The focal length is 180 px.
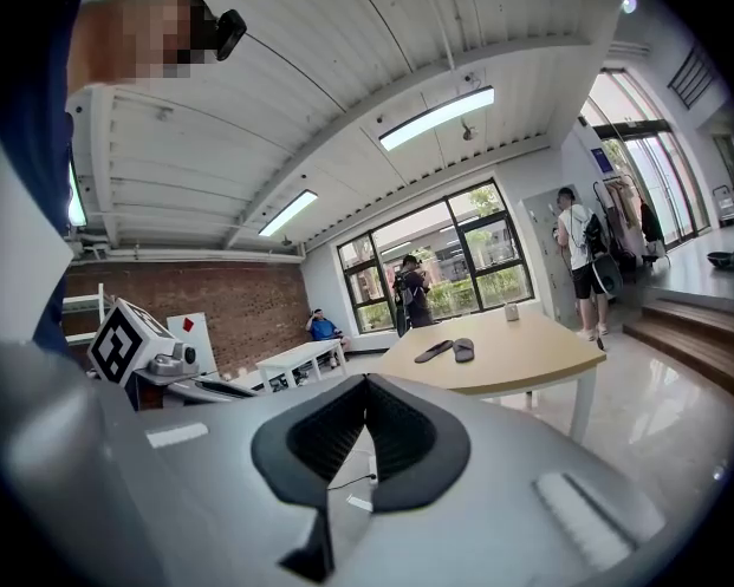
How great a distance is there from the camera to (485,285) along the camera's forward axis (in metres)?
2.723

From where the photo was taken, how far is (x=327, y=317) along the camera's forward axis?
4071mm

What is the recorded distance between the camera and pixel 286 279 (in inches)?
154.10

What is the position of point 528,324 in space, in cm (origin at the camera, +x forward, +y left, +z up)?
(74.9, -87.2, -17.5)

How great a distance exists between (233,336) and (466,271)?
13.998 feet

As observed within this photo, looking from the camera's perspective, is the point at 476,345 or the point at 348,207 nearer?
the point at 476,345

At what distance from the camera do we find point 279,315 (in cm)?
355.9

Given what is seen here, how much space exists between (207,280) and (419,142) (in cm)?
387.5

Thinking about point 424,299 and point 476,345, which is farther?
point 424,299

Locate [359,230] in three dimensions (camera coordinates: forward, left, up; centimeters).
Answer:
(353.6, 15.0, 130.2)

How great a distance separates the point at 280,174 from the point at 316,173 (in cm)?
47.6

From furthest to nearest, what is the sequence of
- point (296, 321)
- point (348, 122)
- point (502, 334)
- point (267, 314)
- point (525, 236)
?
1. point (296, 321)
2. point (267, 314)
3. point (525, 236)
4. point (348, 122)
5. point (502, 334)

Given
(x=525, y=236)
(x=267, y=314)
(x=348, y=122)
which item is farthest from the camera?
(x=267, y=314)

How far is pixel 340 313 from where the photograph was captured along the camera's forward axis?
12.705ft

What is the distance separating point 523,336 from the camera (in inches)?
26.05

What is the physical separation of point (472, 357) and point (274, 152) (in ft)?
7.767

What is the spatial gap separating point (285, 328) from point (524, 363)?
12.909ft

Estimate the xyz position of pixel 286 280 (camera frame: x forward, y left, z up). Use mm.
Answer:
(3906, 1869, 294)

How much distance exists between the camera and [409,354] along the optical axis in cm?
97.3

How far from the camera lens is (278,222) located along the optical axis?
7.269 ft

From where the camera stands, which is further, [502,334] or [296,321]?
[296,321]

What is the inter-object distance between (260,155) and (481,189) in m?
3.354

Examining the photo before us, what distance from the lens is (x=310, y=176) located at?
1.984 meters
